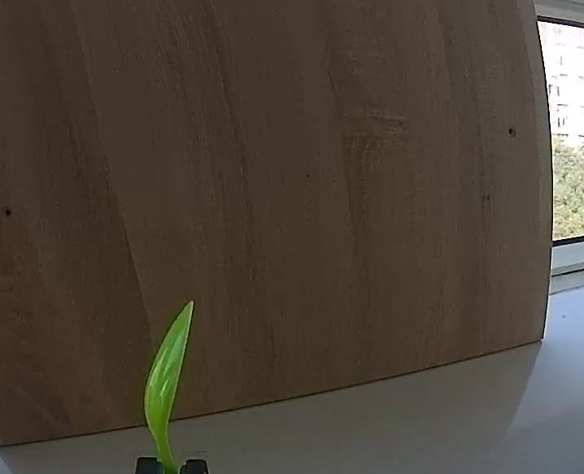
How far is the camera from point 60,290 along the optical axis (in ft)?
1.14

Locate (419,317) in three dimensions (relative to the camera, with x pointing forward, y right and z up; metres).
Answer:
(0.426, 0.113, -0.065)

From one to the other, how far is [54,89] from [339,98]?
0.20 m

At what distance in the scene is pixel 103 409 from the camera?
0.38m

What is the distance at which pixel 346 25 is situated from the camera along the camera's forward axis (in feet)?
1.15

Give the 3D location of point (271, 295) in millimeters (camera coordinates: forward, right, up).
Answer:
(389, -16, -45)

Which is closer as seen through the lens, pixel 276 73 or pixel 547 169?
pixel 276 73

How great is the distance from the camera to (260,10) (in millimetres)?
335

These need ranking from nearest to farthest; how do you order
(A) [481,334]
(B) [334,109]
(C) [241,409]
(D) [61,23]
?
(D) [61,23] → (B) [334,109] → (C) [241,409] → (A) [481,334]

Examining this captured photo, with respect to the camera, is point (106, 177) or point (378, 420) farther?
point (378, 420)

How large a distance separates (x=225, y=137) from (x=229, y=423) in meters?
0.23

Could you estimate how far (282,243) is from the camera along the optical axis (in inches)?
14.99

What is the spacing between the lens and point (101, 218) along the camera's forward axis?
34.4 centimetres

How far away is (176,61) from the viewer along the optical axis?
33.1 cm

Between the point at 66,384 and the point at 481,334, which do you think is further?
the point at 481,334

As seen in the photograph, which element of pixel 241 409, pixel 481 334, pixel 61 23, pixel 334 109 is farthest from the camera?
pixel 481 334

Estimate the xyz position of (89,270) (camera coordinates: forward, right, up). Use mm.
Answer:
(350, -150, -22)

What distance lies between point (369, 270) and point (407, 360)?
0.318 feet

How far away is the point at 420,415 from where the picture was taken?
0.39m

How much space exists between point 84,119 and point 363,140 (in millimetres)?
202

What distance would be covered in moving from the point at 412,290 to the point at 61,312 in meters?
0.29

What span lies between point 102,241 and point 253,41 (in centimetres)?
18.3

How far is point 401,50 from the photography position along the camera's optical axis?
365 mm
